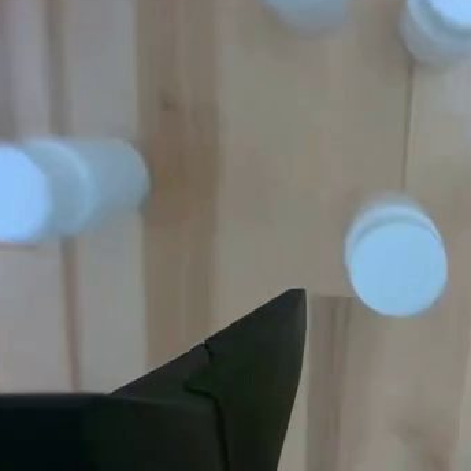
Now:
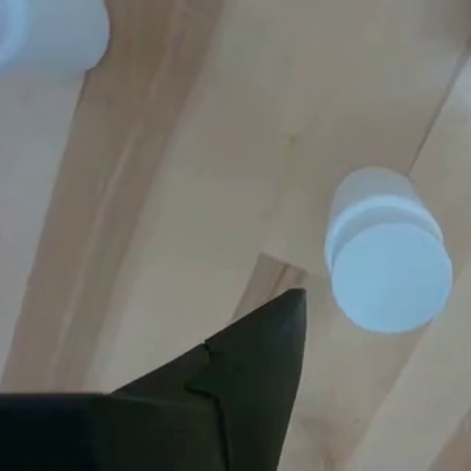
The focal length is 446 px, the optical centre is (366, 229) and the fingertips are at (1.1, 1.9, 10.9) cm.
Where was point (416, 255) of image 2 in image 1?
[410, 244]
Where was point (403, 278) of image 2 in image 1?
[406, 265]
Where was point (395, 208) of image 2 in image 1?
[387, 214]
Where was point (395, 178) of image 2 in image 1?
[392, 195]
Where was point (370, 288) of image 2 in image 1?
[383, 281]
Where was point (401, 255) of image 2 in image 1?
[398, 247]
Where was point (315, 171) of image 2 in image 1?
[330, 213]
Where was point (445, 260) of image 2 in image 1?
[437, 244]
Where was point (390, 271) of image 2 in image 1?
[394, 263]
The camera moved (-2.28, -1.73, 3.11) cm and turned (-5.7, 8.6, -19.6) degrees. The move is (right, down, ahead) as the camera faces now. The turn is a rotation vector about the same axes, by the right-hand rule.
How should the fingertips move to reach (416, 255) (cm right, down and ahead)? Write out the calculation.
Same point in image 1: (410, 244)
Lens distortion: small
With the camera's turn undone = (410, 244) rotated by (5.7, -8.6, 19.6) degrees = (344, 203)
Parallax in x = 344 - 416 = -72 px
Pixels from centre = 344 - 366 = -22 px
Depth = (focal length · move right - pixels from centre · move ahead) / parallax = (446 · (-2.28) - (-22) · 3.11) / (-72) = (-1016.88 - (-68.42)) / (-72) = -948.46 / (-72) = 13.2 cm
Right of the camera = (x - centre x) · depth / focal length = (416 - 366) · 13.2 / 446 = 1.5 cm
Down from the camera = (y - centre y) · depth / focal length = (255 - 229) · 13.2 / 446 = 0.8 cm
Offset = (right, down, depth) - fingertips = (1.5, 0.8, 13.2) - (1.1, 1.9, 10.9) = (0.4, -1.1, 2.3) cm
Between the fingers? no
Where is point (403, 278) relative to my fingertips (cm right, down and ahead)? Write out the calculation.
Same point in image 1: (406, 265)
Lens distortion: small
With the camera's turn undone = (406, 265) rotated by (5.7, -8.6, 19.6) degrees = (333, 221)
Parallax in x = 333 - 403 = -70 px
Pixels from centre = 333 - 366 = -33 px
Depth = (focal length · move right - pixels from centre · move ahead) / parallax = (446 · (-2.28) - (-33) · 3.11) / (-70) = (-1016.88 - (-102.63)) / (-70) = -914.25 / (-70) = 13.1 cm
Right of the camera = (x - centre x) · depth / focal length = (403 - 366) · 13.1 / 446 = 1.1 cm
Down from the camera = (y - centre y) · depth / focal length = (278 - 229) · 13.1 / 446 = 1.4 cm
Offset = (right, down, depth) - fingertips = (1.1, 1.4, 13.1) - (1.1, 1.9, 10.9) = (0.0, -0.5, 2.2) cm
Between the fingers? no
